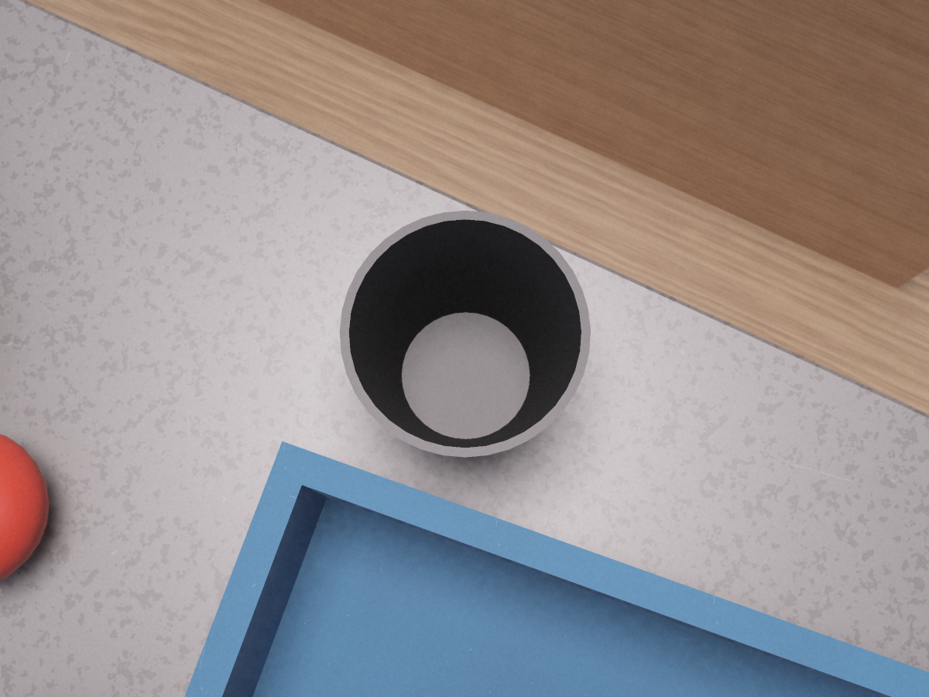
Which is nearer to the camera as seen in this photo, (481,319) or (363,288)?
(363,288)

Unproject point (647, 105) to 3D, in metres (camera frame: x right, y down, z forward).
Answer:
(0.174, -0.231, 1.154)

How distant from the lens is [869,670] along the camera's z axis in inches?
15.33

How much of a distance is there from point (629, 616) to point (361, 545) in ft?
0.348

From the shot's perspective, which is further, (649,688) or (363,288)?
(649,688)

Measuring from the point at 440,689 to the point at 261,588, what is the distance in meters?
0.099

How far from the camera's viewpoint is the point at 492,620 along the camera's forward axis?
0.463 meters

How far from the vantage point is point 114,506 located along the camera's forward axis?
0.474 metres

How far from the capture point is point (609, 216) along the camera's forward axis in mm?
1316

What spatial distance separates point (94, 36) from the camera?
0.508m

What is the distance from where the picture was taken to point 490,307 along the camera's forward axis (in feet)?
1.547

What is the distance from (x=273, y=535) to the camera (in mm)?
397

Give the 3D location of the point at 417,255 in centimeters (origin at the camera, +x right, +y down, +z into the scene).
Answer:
(-1.6, -3.2, 41.5)

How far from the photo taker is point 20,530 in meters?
0.433

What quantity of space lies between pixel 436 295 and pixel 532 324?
3.8 centimetres

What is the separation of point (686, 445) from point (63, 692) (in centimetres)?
25.8

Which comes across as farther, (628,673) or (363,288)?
(628,673)
